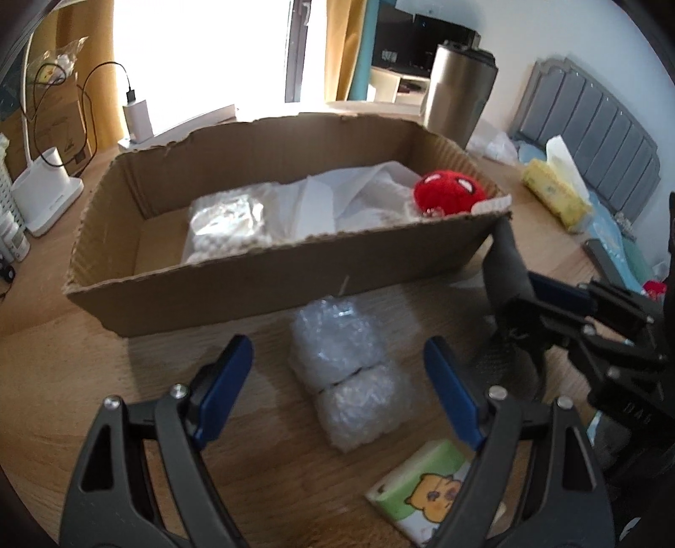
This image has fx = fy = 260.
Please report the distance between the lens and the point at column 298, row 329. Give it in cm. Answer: 11.0 centimetres
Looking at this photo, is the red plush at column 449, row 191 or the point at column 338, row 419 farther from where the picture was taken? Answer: The red plush at column 449, row 191
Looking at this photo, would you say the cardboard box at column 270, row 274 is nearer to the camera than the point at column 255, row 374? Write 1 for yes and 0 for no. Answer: 1
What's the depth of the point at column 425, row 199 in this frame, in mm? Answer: 159 millimetres
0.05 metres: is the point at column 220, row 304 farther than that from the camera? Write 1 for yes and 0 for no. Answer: 1
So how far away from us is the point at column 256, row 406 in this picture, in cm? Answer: 11.6 centimetres
